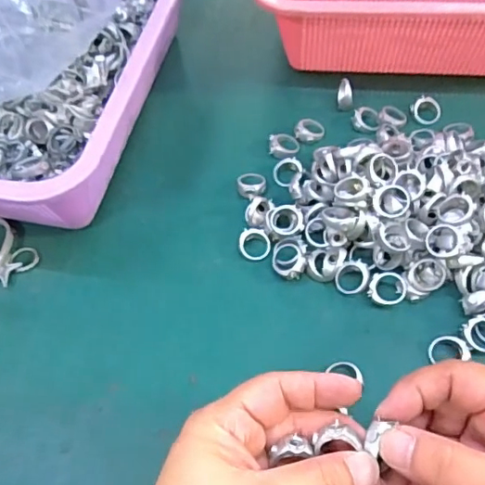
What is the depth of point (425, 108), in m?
0.415
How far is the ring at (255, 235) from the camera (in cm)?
35.7
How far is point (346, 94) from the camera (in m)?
0.416
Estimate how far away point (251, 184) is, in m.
0.380
